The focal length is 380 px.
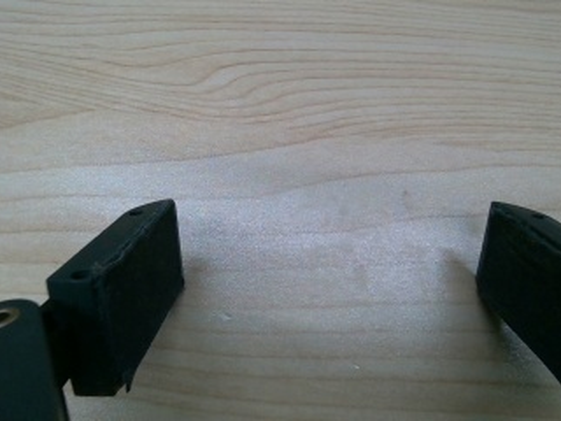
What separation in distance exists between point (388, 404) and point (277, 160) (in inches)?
2.89

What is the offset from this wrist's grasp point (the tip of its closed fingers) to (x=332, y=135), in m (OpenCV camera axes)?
(0.002, -0.031, 0.011)

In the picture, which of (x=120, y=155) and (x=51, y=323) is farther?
(x=120, y=155)

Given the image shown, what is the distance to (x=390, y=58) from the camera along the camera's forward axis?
0.454ft

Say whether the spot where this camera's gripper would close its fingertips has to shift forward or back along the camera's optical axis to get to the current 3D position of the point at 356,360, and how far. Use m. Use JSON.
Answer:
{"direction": "back", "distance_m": 0.019}

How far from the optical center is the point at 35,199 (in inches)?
4.56

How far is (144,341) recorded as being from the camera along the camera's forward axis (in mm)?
74

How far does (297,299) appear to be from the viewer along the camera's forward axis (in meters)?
0.100

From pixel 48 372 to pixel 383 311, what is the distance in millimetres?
74

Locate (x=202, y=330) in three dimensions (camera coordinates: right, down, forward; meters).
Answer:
(-0.019, 0.030, 0.097)

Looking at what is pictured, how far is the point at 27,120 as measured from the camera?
0.130 meters

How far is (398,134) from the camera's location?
0.403 feet

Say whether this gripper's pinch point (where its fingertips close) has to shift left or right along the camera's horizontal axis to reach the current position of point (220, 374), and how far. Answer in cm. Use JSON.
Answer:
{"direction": "left", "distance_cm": 2.9}

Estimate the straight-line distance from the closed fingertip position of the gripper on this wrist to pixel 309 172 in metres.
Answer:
0.019

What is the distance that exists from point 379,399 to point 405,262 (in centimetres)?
3.5

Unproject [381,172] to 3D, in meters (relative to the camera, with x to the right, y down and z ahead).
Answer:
(0.031, -0.012, 0.116)

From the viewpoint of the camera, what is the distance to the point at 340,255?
0.105 meters

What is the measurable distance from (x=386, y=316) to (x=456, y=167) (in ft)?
0.174

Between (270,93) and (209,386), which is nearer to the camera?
(209,386)

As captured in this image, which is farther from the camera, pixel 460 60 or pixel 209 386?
pixel 460 60

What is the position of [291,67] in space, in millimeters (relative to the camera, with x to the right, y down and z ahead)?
(4, -52, 137)

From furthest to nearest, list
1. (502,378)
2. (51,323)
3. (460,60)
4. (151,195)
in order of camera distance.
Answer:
(460,60)
(151,195)
(502,378)
(51,323)

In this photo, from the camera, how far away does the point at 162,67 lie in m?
0.139

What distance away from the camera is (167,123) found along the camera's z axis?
5.01 inches

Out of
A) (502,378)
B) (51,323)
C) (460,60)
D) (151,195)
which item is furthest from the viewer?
(460,60)

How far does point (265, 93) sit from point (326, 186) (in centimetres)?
4.2
